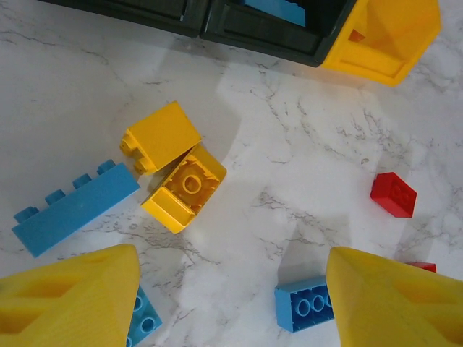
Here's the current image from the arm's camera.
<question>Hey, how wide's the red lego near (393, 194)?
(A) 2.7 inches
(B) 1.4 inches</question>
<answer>B</answer>
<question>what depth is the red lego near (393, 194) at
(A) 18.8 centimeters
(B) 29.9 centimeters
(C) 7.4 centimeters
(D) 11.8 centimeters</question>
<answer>B</answer>
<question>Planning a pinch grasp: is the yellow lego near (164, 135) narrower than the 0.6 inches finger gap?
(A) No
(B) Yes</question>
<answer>A</answer>
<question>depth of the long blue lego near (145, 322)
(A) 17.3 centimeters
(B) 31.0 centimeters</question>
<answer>A</answer>
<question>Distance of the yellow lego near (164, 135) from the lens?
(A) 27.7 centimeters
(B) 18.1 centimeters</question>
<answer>B</answer>
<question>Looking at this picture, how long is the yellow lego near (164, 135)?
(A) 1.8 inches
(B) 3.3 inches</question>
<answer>A</answer>
